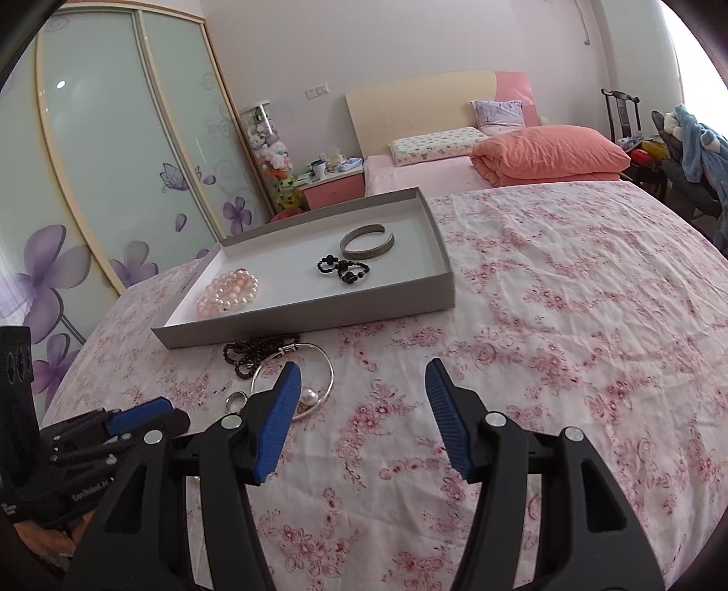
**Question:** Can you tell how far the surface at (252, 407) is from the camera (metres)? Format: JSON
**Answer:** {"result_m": 0.087}

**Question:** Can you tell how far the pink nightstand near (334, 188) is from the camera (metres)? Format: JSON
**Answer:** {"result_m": 1.888}

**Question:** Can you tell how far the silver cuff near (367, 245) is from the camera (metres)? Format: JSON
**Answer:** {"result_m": 0.326}

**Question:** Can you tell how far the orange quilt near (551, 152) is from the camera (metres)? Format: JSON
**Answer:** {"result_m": 0.824}

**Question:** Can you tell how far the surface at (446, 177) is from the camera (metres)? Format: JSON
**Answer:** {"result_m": 1.313}

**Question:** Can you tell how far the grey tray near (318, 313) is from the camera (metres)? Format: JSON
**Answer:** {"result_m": 0.222}

